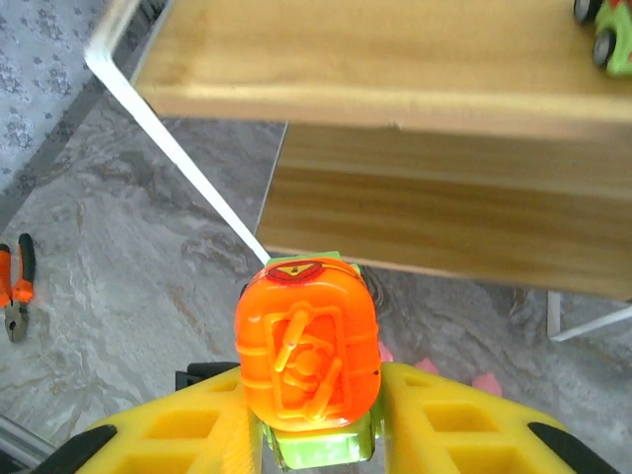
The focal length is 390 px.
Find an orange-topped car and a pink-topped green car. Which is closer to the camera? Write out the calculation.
Orange-topped car: pixel (306, 325), depth ~ 6.8 cm
Pink-topped green car: pixel (606, 44), depth ~ 12.9 cm
Comparison: 6.8 < 12.9
Answer: orange-topped car
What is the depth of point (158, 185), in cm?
57.2
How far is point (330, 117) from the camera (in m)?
0.155
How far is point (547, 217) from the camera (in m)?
0.292
